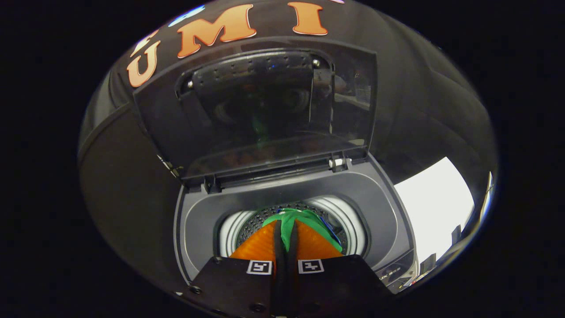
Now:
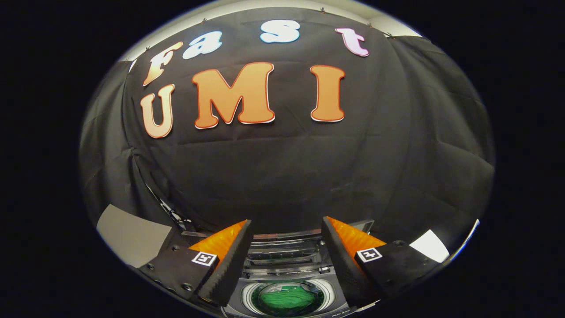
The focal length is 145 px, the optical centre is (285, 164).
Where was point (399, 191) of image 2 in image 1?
[400, 113]
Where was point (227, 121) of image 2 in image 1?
[209, 43]
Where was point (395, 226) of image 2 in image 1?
[400, 157]
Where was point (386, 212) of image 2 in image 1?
[389, 138]
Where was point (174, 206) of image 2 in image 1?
[163, 156]
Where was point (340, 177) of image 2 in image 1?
hidden
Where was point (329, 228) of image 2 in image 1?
on the gripper
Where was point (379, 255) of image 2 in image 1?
on the gripper
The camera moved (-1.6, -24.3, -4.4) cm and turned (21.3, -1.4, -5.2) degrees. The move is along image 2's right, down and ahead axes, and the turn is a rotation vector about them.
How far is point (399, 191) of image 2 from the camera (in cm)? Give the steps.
Match in image 1: (400, 113)
Lens distortion: too large to triangulate
Depth ≈ 70.8 cm
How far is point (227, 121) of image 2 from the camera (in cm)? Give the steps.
Match in image 1: (209, 43)
Lens distortion: too large to triangulate
Depth ≈ 56.6 cm
